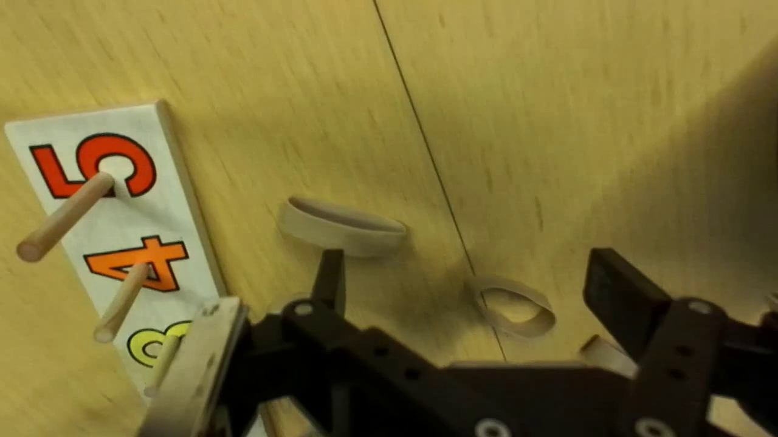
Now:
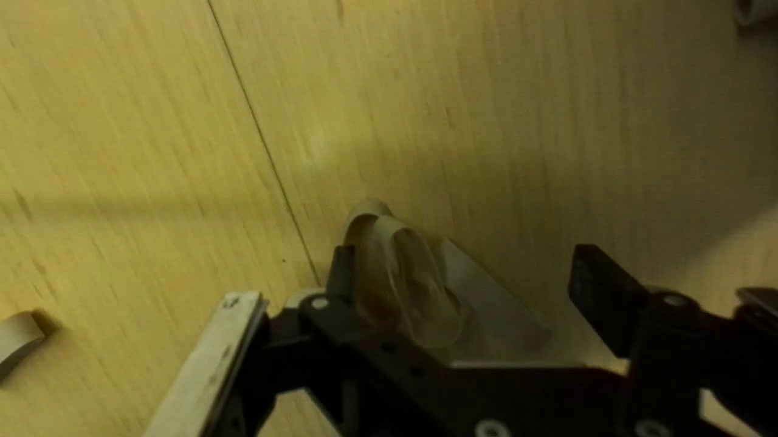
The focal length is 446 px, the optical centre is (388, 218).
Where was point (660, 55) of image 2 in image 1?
[732, 225]
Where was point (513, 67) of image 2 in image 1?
[643, 244]
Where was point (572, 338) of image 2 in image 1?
hidden
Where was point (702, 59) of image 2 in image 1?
[757, 223]
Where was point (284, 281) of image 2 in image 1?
hidden
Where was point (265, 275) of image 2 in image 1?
hidden
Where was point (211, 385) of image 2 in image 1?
on the gripper
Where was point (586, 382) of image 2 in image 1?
on the gripper
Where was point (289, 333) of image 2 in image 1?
on the gripper
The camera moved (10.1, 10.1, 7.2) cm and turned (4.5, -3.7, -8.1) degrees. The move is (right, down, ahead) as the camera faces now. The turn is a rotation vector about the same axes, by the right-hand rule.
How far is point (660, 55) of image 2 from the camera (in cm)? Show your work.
In image 1: (732, 225)
Lens distortion: small
With the camera's turn undone = (732, 225) rotated by (-4.5, 3.7, 8.1) degrees = (776, 315)
Disparity in y = 315 − 55 = 260 px
Pixels from centre = 315 − 218 = 97 px
Depth = (focal length × move down − pixels from centre × move ahead) ÷ disparity = (446 × 10.1 − 97 × 7.2) ÷ 260 = (4504.6 − 698.4) ÷ 260 = 3806.2 ÷ 260 = 14.6 cm
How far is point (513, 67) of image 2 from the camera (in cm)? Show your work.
In image 1: (643, 244)
Lens distortion: small
With the camera's turn undone = (643, 244) rotated by (-4.5, 3.7, 8.1) degrees = (677, 321)
Disparity in y = 321 − 67 = 254 px
Pixels from centre = 321 − 218 = 103 px
Depth = (focal length × move down − pixels from centre × move ahead) ÷ disparity = (446 × 10.1 − 103 × 7.2) ÷ 254 = (4504.6 − 741.6) ÷ 254 = 3763 ÷ 254 = 14.8 cm
